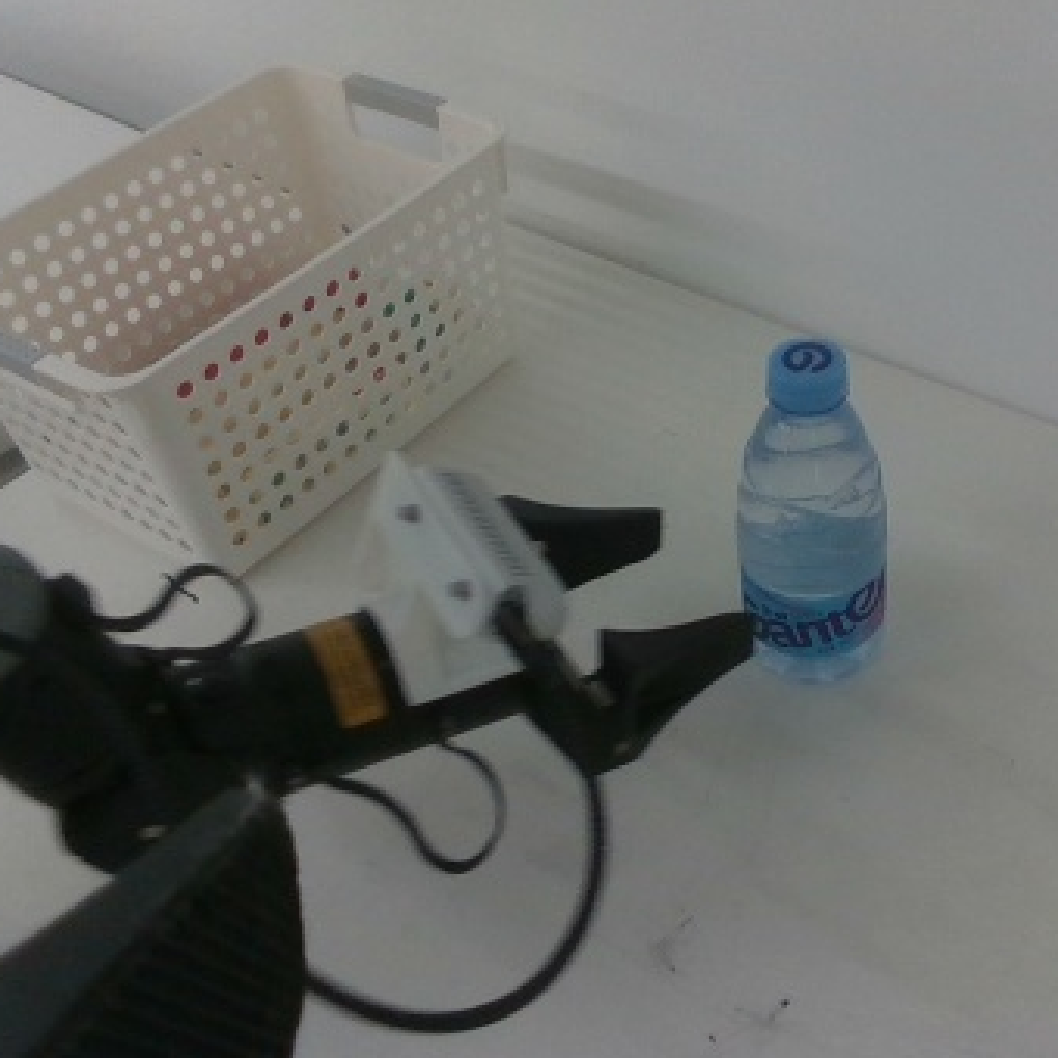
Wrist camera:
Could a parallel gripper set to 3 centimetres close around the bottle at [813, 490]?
no
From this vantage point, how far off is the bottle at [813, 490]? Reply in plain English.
55.4 centimetres, roughly.
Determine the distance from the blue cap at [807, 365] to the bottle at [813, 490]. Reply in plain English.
Around 5.5 centimetres.
